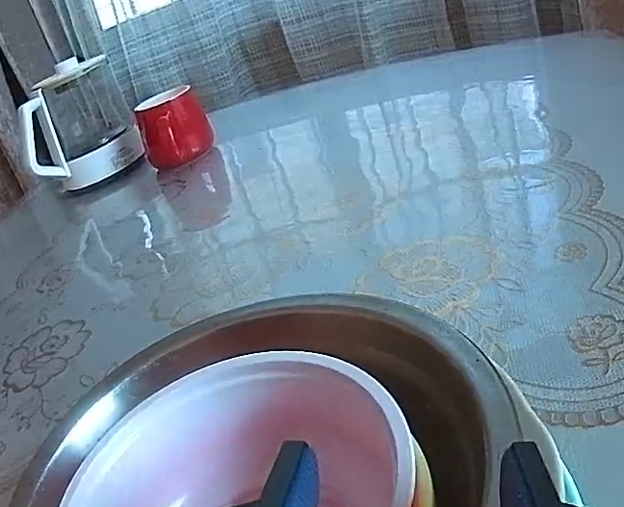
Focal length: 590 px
Along the camera's viewing axis, the striped bowl at (x=152, y=494) is 188 millimeters out.
In this image, the spot at (x=304, y=310) is behind the steel bowl at (x=451, y=378) by roughly 50 millimeters.
For the spot at (x=414, y=318) versus the spot at (x=345, y=125), closer to the camera is the spot at (x=414, y=318).
The spot at (x=40, y=359) sits 430 millimeters from the camera.
In terms of distance to the camera, between the spot at (x=446, y=472) and the spot at (x=114, y=398) the larger belongs to the spot at (x=114, y=398).
Along the camera's viewing axis, the spot at (x=258, y=309) is 230 millimeters out.
The distance of the steel bowl at (x=451, y=378) from the striped bowl at (x=152, y=494) is about 109 millimeters.
